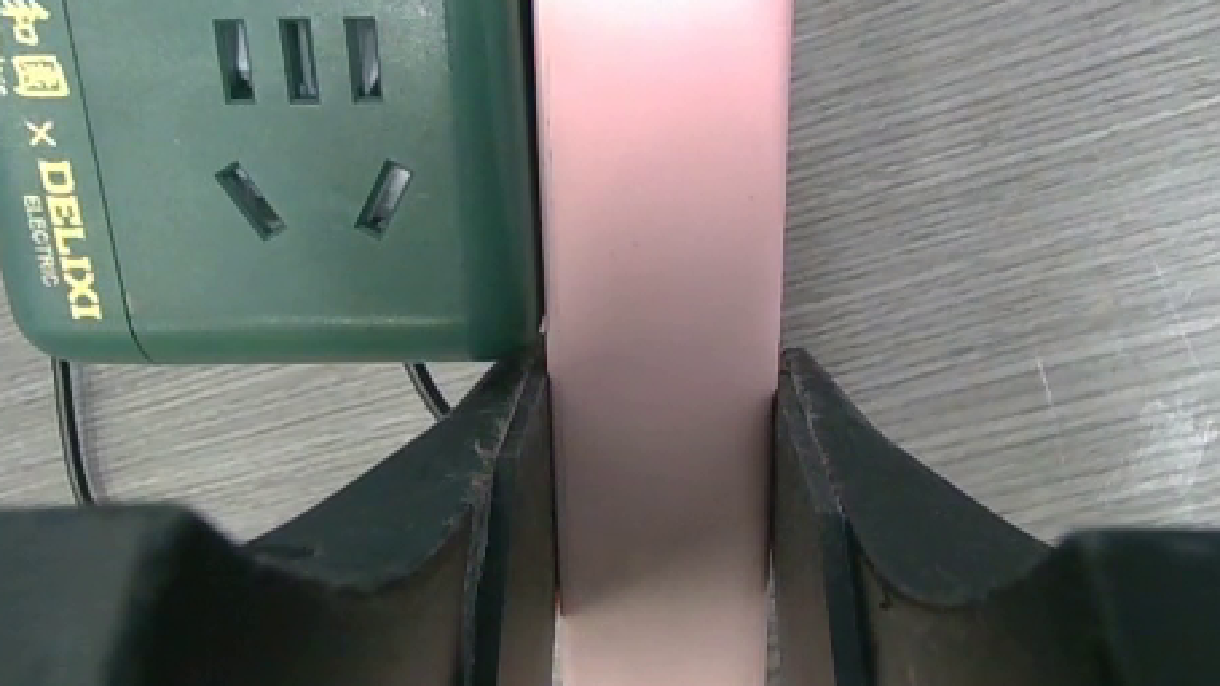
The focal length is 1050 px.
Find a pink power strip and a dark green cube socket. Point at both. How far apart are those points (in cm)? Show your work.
Pink power strip: pixel (658, 196), depth ≈ 11.3 cm
Dark green cube socket: pixel (234, 89), depth ≈ 10.1 cm
Gap across the image ≈ 4.2 cm
Depth gap = 11.3 − 10.1 = 1.2 cm
Distance = √(gap across the image² + depth gap²) = √(4.2² + 1.2²) = 4.4 cm
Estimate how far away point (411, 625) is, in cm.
6.5
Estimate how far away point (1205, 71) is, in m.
0.194
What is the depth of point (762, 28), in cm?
10.8
